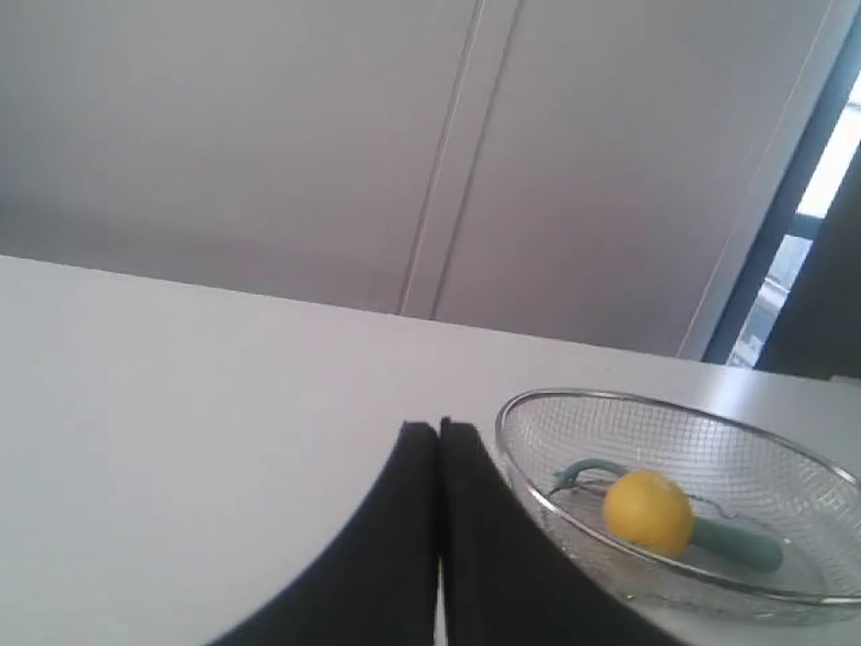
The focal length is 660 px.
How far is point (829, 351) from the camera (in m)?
1.10
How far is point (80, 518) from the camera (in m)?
0.37
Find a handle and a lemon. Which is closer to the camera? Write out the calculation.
Handle: at (755, 551), depth: about 46.6 cm
Lemon: at (647, 510), depth: about 42.2 cm
Comparison: 42.2 < 46.6
Answer: lemon
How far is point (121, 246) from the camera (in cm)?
99.1
